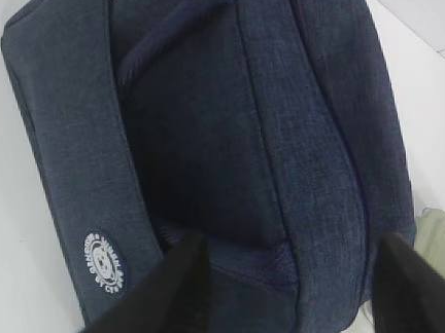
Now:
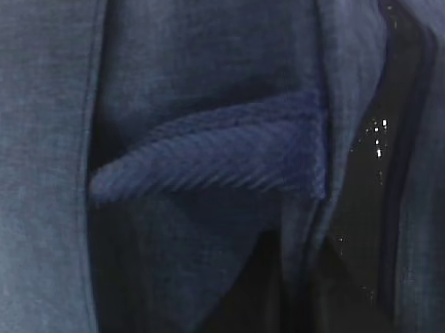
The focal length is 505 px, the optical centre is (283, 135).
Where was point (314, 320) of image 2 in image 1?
on the gripper
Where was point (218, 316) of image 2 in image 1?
on the gripper
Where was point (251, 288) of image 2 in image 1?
on the gripper
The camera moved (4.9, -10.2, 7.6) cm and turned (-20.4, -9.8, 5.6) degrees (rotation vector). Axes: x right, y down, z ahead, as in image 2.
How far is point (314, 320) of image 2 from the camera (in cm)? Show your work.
Match in image 1: it moves with the camera, so can't triangulate
Depth by eye ~ 8.2 cm
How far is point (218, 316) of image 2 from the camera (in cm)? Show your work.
Match in image 1: it moves with the camera, so can't triangulate
Depth by eye ~ 8.2 cm
